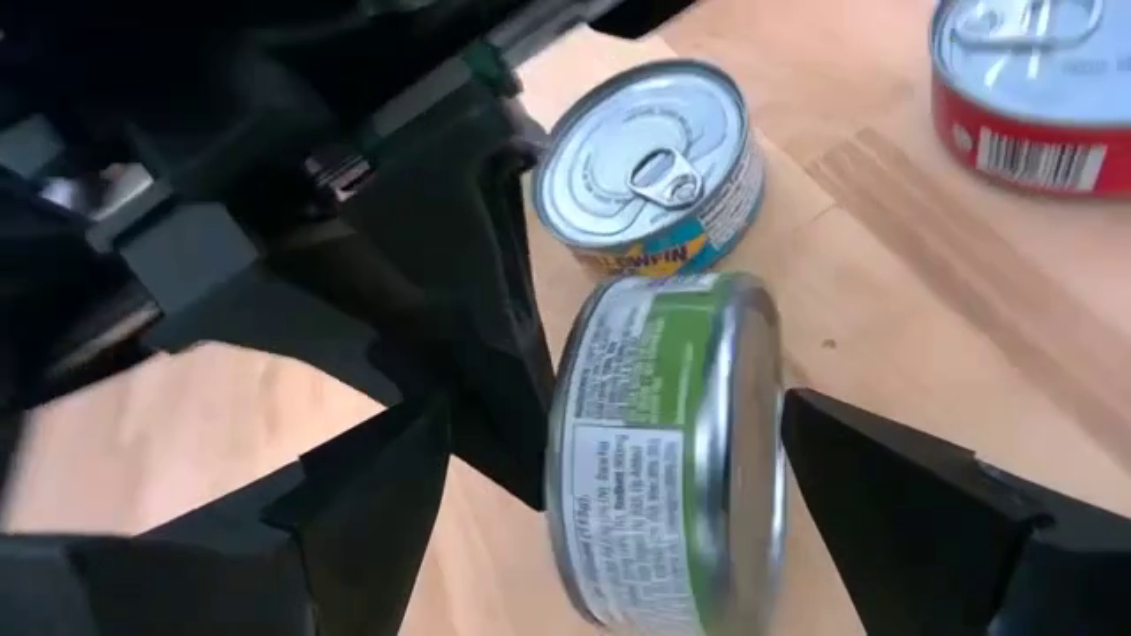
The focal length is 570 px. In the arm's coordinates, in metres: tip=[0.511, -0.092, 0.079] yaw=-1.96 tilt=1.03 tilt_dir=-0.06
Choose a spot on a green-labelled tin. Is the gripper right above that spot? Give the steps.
Green-labelled tin: at (663, 440)
Where the gripper would land: (622, 423)
Error right in the image: about 0.009 m
Error up in the image: about -0.007 m
Image right, in the arm's axes = (cos(yaw), sin(yaw)) = (cos(-1.96), sin(-1.96)) = (-0.379, -0.925)
Image up, in the arm's axes = (-sin(yaw), cos(yaw)) = (0.925, -0.379)
Move = error right * image right + error up * image up = 0.009 * (-0.379, -0.925) + (-0.007) * (0.925, -0.379) = (-0.010, -0.006) m
Goal = tip + move = (0.511, -0.092) + (-0.010, -0.006) = (0.501, -0.098) m
Length of the move = sqrt((-0.010)^2 + (-0.006)^2) = 0.012 m
Lined up (within 0.02 m)? 0.012 < 0.02, so yes
